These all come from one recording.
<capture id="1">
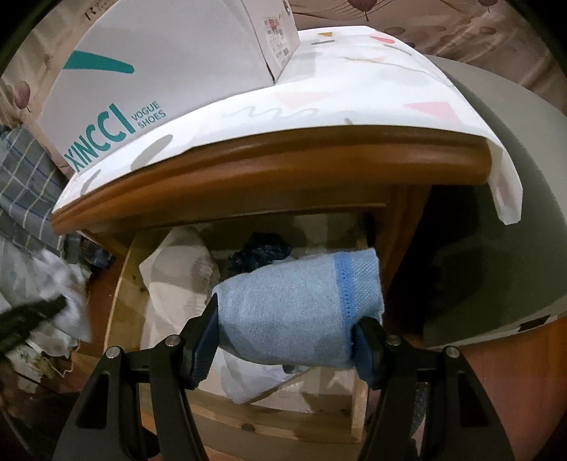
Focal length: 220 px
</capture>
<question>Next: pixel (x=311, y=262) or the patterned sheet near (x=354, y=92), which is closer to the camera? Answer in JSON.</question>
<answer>{"estimate": "patterned sheet near (x=354, y=92)"}</answer>
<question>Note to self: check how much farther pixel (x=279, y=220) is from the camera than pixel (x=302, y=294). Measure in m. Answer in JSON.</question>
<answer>{"estimate_m": 0.246}</answer>
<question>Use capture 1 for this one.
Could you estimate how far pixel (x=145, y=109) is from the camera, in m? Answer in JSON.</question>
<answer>{"estimate_m": 0.121}</answer>
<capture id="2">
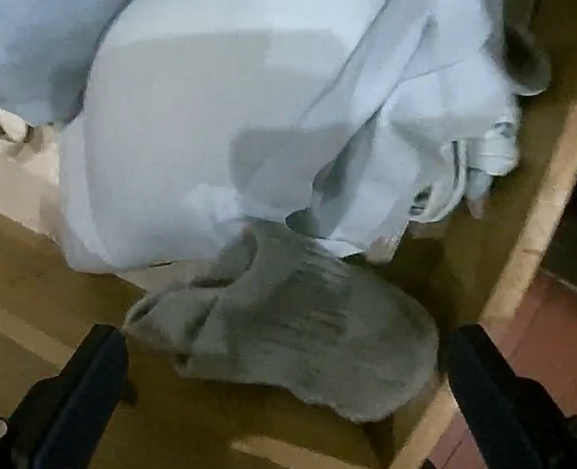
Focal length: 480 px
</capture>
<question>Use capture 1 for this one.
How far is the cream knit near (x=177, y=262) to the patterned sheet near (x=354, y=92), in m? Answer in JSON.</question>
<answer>{"estimate_m": 0.292}</answer>
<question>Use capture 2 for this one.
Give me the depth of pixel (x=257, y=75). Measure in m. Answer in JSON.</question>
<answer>{"estimate_m": 0.127}</answer>
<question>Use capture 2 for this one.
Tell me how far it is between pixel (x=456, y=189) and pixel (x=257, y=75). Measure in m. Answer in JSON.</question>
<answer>{"estimate_m": 0.070}</answer>
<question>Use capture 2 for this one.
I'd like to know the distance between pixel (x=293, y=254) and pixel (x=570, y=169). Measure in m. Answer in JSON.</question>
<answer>{"estimate_m": 0.090}</answer>
